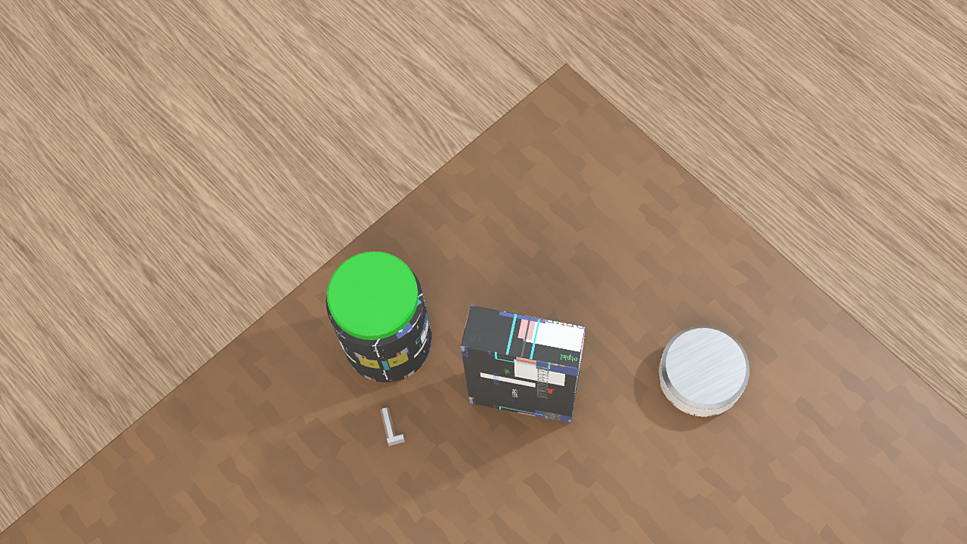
* **the jar near <379, 316>-the point at <452, 20> closer to camera:** jar near <379, 316>
* **range to the can near <703, 371> (millimetres):** 1145
* **measured distance the hex key near <390, 428> to the can near <703, 371> (millimetres):** 309
